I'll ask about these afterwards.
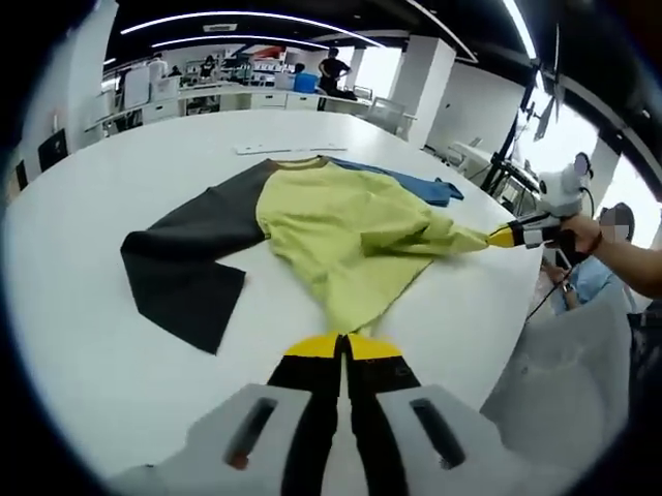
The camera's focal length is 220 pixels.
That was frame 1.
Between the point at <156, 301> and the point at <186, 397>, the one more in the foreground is the point at <186, 397>.
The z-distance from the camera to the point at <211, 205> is 26.0 cm.
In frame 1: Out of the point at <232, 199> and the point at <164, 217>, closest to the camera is the point at <164, 217>.
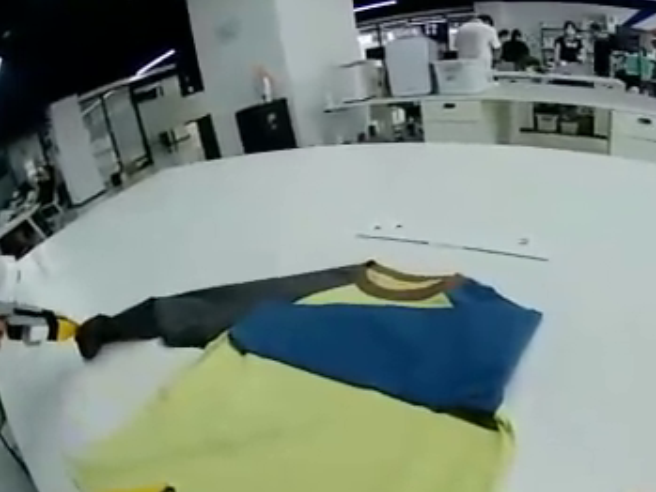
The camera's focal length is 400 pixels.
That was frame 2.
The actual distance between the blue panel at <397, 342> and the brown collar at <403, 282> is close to 11.0 cm.
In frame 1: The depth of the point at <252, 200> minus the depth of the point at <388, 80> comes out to -396.2 cm.
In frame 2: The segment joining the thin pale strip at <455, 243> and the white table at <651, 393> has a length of 34.1 cm.
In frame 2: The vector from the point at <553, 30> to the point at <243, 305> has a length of 643.9 cm.
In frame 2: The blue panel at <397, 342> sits 37.1 cm from the camera.
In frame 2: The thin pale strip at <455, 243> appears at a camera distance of 54.1 cm.
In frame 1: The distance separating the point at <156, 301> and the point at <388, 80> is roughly 599.9 cm.
